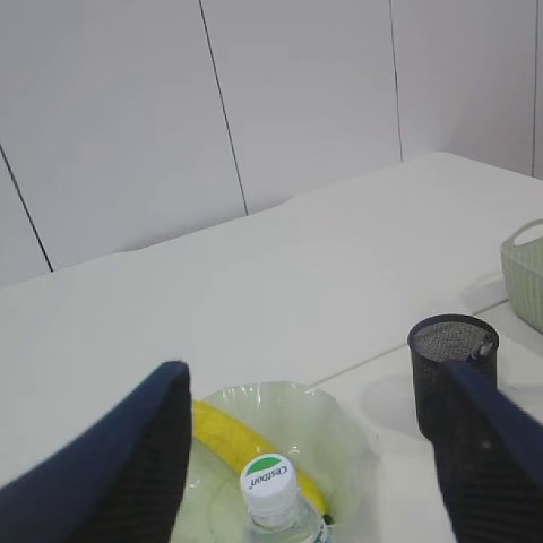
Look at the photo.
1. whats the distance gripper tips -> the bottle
8.9 inches
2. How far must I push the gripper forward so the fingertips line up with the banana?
13.0 inches
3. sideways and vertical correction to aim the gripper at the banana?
left: 2.9 inches, down: 11.1 inches
